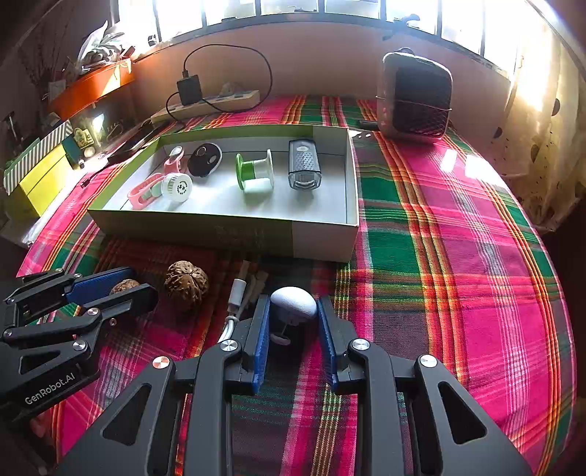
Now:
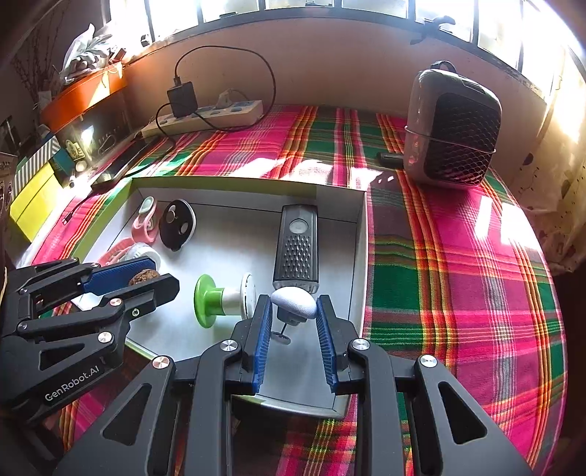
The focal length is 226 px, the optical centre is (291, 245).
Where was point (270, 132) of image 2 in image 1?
[269, 112]
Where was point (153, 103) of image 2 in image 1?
[158, 97]
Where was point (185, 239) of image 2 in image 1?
[212, 168]
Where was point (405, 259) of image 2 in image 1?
[383, 175]
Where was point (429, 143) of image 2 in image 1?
[394, 103]
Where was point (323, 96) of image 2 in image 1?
[310, 86]
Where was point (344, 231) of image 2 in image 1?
[335, 160]
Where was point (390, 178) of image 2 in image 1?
[368, 135]
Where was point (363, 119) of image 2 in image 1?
[345, 102]
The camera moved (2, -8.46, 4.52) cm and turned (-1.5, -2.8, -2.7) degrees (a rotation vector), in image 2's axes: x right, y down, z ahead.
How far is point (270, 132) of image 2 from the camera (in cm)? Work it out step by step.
Same point in image 1: (269, 112)
Lens distortion: too large to triangulate
Depth ≈ 30.9 cm
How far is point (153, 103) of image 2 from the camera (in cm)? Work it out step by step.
Same point in image 1: (158, 97)
Lens distortion: too large to triangulate
Depth ≈ 41.1 cm
